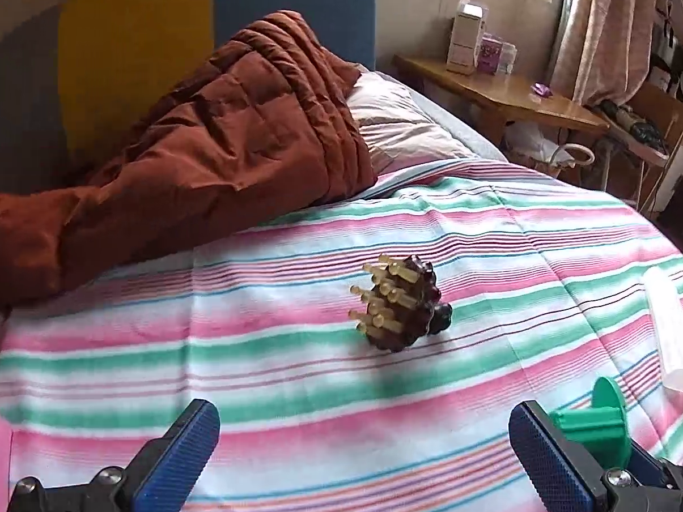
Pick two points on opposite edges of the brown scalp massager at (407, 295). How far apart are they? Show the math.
Physical size ≈ 5.7 cm
Edge pixels: (356, 319), (436, 282)
Size in pixels = sqrt((436 - 356)^2 + (319 - 282)^2) = 88 px
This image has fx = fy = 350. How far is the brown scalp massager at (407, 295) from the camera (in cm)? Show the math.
Distance = focal length * physical size / size in pixels = 350 * 5.7 / 88 = 22.7 cm
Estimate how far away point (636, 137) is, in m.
0.995
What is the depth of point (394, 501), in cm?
16.9
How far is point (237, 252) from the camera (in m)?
0.277
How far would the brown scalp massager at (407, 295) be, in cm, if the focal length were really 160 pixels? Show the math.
Distance = focal length * physical size / size in pixels = 160 * 5.7 / 88 = 10.4 cm
